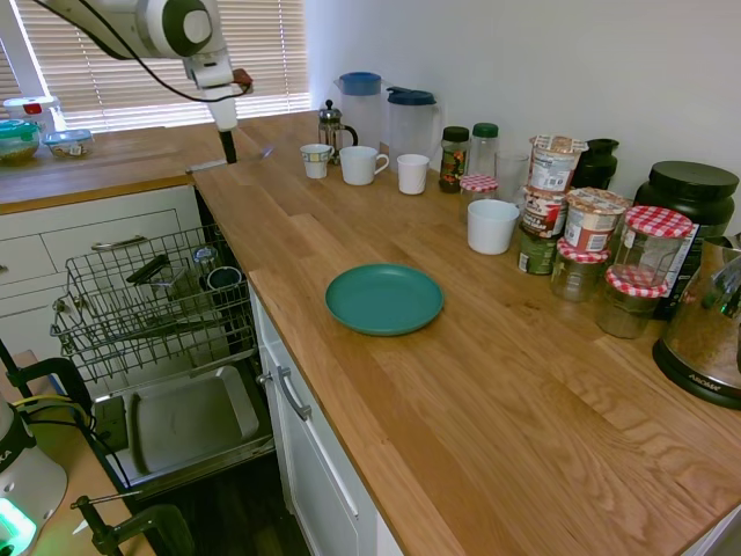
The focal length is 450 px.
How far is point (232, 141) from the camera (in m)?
0.93
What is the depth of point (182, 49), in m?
0.71
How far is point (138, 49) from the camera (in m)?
0.72
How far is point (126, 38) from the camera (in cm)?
70.6
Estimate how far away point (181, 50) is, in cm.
71.3
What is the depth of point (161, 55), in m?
0.72
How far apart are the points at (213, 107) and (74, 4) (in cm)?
23.1
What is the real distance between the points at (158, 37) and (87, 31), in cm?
11.5
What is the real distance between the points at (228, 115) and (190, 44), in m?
0.13
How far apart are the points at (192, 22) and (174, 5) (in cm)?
3.5
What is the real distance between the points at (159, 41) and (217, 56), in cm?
12.6
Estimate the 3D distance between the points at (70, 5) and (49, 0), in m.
0.04
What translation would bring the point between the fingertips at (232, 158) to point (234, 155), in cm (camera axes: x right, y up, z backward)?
0.8, 0.2, 1.0
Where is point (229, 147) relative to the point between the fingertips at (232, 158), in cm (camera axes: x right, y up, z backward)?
0.4, 1.5, 2.7
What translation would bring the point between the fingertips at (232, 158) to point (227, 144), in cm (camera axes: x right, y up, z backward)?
0.1, 2.0, 3.5
